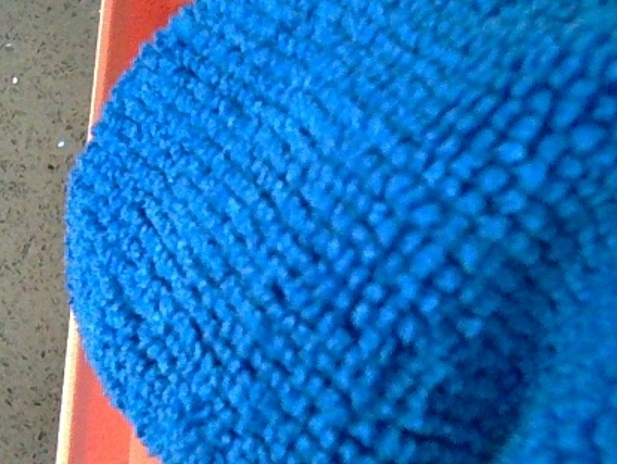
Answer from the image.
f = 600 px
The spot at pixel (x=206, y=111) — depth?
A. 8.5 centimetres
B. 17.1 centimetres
A
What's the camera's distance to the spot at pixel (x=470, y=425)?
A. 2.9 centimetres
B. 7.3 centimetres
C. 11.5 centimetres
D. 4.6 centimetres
B
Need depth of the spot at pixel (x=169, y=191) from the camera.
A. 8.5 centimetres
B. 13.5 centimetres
A
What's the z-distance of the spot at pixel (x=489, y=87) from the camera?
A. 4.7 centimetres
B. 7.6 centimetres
B
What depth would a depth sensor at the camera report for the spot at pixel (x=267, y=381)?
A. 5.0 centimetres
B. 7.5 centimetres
B
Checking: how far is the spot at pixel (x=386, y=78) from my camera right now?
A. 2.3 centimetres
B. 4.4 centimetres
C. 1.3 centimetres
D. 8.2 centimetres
D
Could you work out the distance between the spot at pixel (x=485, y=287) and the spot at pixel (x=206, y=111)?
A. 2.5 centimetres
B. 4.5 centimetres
B
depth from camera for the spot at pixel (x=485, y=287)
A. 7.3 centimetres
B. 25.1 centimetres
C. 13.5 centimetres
A
